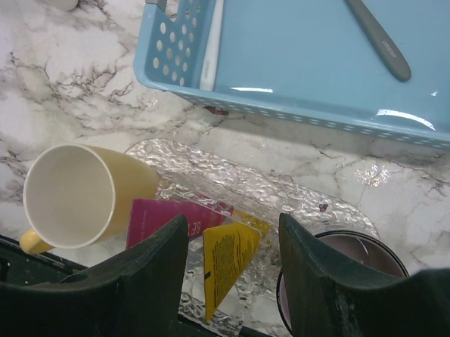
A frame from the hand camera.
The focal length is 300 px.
Which way is the grey toothbrush near 378,37 from the gripper, left or right? Tell me briefly. Going by the photo, right.
How should I move, left or right, to get my gripper in line with the basket near 303,112? Tell me briefly. Confirmed: right.
In the approach direction, what's the distance between the fingertips and the grey toothbrush near 378,37? Tell me briefly. It's 19.0 cm.
How far does the basket near 303,112 lie from the point of view of this shot? Tell me briefly. Close to 20.9 cm.
